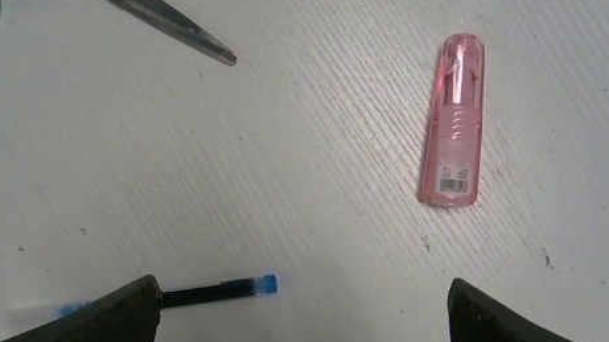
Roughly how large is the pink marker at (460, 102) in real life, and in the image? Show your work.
True size ≈ 8.5 cm
Opposite edges: (446, 207), (470, 34)
Apparent size = √((470 - 446)² + (207 - 34)²) = 175 px
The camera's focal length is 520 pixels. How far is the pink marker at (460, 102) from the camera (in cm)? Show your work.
Depth = focal length × true size / apparent size = 520 × 8.5 / 175 = 25.3 cm
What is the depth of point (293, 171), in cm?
26.5
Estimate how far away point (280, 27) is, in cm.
26.3
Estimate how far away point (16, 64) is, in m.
0.267
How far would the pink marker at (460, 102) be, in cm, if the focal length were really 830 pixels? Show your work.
Depth = focal length × true size / apparent size = 830 × 8.5 / 175 = 40.3 cm
